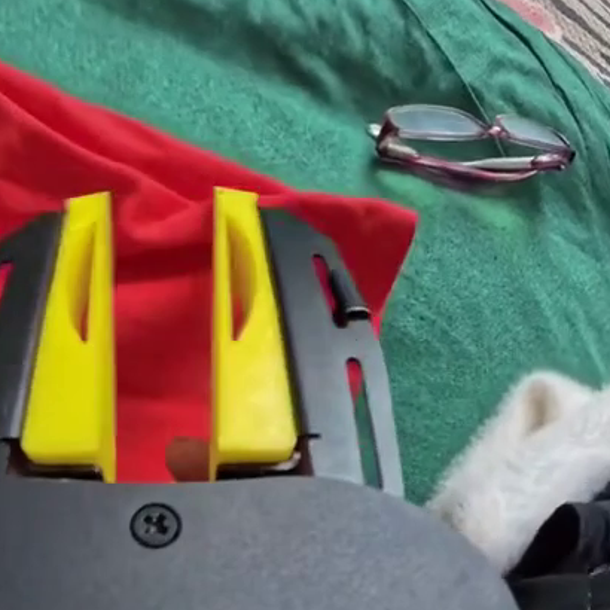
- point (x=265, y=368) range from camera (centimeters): 8
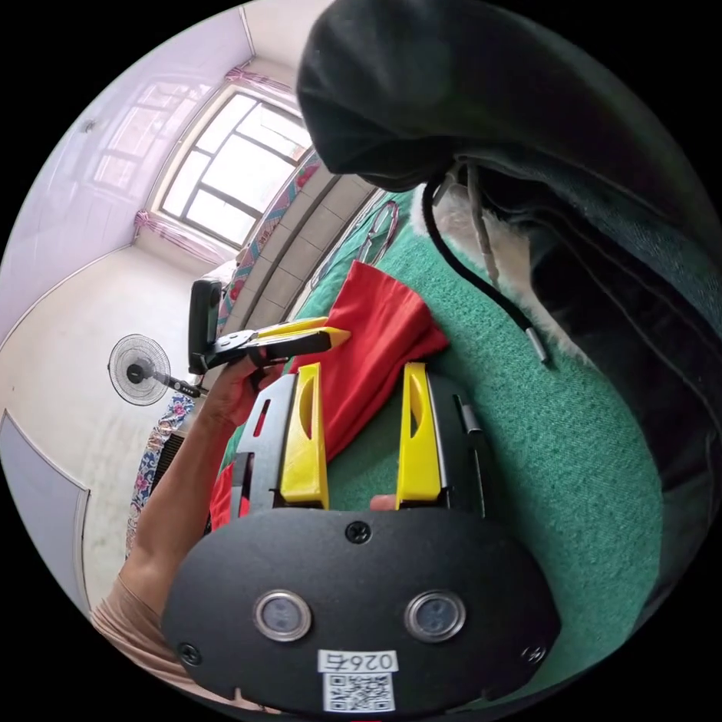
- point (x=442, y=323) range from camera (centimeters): 17
